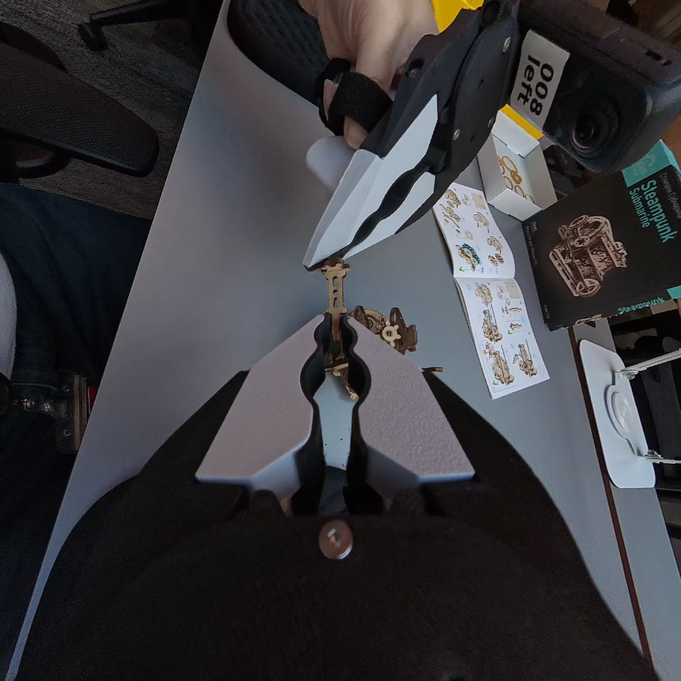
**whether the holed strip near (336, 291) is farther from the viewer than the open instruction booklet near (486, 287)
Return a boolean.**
false

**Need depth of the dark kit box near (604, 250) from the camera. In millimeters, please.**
Its depth is about 384 millimeters.

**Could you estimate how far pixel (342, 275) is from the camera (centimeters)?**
Looks like 15.7 centimeters.

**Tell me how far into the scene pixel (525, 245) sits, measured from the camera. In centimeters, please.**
I'd estimate 48.1 centimeters.

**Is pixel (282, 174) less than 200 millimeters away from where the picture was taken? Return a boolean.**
false

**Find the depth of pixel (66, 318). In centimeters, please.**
27.3 centimeters.

